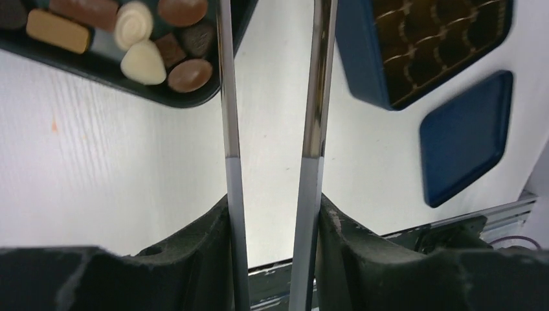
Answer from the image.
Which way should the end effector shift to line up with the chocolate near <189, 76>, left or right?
left
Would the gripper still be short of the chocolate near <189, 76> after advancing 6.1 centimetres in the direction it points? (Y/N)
Y
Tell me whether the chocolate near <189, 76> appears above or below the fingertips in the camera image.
above
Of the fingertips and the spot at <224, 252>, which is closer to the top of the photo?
the fingertips
